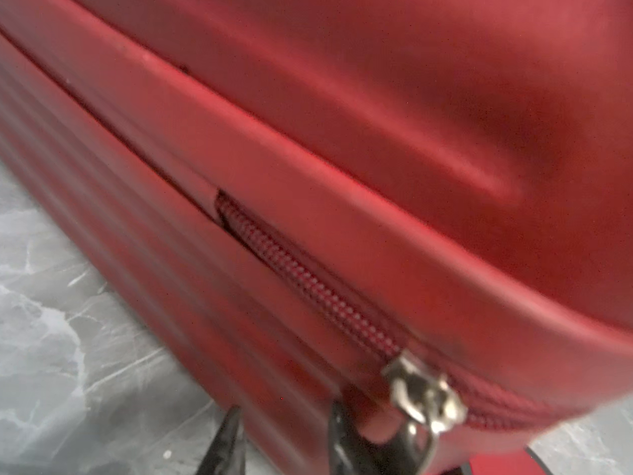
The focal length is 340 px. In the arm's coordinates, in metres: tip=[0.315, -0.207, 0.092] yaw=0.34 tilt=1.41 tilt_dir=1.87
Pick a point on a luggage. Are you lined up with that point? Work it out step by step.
Luggage: pixel (414, 165)
Going straight down, the gripper lands at: (287, 425)
Error right in the picture ≈ 0.001 m
Error up in the picture ≈ 0.002 m
Picture right, in the arm's axes = (cos(yaw), sin(yaw)) = (cos(0.34), sin(0.34)) = (0.943, 0.333)
Picture up, in the arm's axes = (-sin(yaw), cos(yaw)) = (-0.333, 0.943)
Move = error right · picture right + error up · picture up = 0.001 · (0.943, 0.333) + 0.002 · (-0.333, 0.943) = (0.000, 0.002) m
Goal = tip + move = (0.315, -0.207) + (0.000, 0.002) = (0.315, -0.205) m
Distance to move = √(0.000² + 0.002²) = 0.002 m
Lined up (within 0.02 m)? 0.002 < 0.02, so yes
